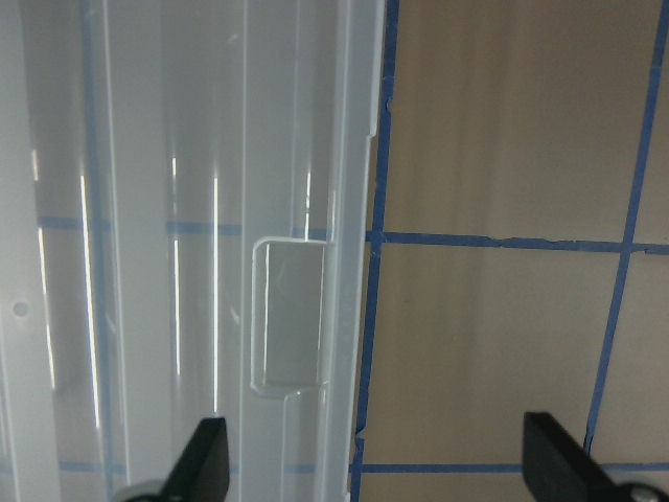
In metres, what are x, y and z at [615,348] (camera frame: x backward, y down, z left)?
(-0.480, 0.101, -0.273)

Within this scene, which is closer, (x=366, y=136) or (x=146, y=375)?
(x=366, y=136)

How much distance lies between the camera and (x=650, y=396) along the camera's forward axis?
497 mm

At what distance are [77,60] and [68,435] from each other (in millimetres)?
338

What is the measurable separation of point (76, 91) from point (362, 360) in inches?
13.33

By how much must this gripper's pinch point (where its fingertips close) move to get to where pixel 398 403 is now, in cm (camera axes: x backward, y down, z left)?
(-31.5, 9.3, -4.6)

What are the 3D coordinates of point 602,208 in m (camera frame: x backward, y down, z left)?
(-0.445, -0.036, -0.242)

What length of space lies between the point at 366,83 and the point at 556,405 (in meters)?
0.414

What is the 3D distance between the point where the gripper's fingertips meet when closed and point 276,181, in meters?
0.289

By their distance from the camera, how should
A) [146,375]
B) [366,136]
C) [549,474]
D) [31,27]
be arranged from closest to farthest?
[549,474]
[366,136]
[31,27]
[146,375]

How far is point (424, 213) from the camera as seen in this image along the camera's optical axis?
433mm

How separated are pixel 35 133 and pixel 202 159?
0.134 m

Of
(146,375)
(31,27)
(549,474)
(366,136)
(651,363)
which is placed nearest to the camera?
(549,474)

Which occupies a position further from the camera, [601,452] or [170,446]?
[601,452]

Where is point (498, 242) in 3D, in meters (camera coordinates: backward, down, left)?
(-0.445, -0.005, -0.145)

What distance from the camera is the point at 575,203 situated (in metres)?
0.442

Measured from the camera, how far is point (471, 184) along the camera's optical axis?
1.412 feet

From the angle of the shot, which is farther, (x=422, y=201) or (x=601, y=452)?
(x=601, y=452)

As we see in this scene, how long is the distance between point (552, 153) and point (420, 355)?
8.69 inches

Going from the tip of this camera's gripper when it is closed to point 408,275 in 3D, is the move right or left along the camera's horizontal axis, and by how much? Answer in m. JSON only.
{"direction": "right", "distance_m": 0.051}

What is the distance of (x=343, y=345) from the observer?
245 millimetres

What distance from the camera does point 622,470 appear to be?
20.30 inches

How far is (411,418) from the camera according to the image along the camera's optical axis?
1.575ft

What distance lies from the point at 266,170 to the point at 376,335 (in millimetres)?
183

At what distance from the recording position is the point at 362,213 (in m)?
0.224

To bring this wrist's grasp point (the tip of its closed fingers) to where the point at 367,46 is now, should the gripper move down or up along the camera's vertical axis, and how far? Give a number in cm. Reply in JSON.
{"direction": "up", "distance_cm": 15.1}

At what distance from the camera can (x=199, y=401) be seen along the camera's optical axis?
0.457 m
